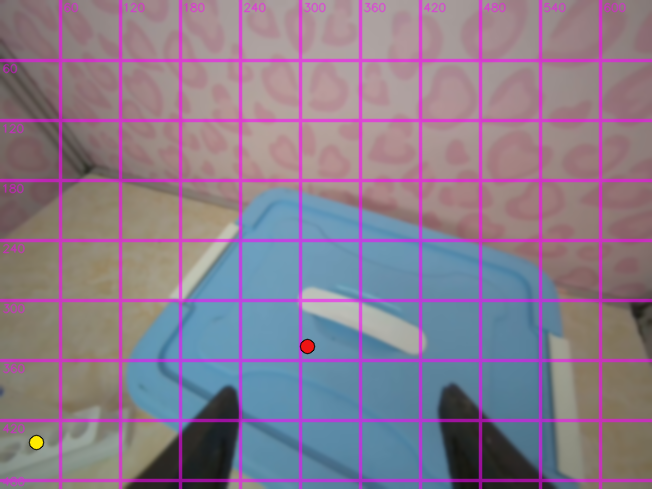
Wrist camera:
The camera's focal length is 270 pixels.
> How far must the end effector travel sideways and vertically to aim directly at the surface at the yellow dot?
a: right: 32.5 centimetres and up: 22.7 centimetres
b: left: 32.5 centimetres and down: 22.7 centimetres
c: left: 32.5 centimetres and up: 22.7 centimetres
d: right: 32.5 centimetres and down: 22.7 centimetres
b
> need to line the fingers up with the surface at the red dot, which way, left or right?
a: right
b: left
b
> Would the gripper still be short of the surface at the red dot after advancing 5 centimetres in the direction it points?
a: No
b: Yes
b
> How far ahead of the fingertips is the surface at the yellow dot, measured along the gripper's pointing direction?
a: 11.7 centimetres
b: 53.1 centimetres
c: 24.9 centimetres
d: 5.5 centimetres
a
